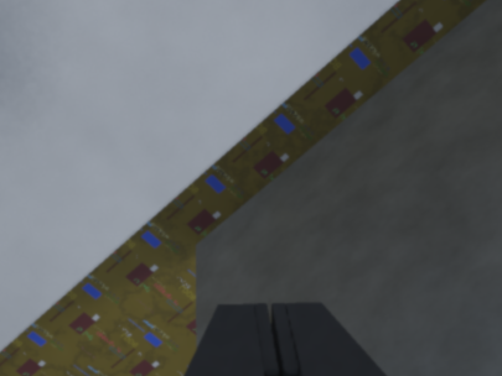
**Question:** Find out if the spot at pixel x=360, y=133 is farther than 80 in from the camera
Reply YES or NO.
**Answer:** NO

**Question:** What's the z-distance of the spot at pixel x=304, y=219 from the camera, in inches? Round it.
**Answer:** 39 in

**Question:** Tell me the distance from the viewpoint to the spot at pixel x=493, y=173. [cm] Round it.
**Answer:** 76 cm

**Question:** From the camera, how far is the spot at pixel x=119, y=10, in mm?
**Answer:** 283 mm

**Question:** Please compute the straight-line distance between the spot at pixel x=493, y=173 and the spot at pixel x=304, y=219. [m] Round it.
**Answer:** 0.31 m

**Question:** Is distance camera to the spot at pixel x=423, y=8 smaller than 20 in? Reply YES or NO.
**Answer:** NO

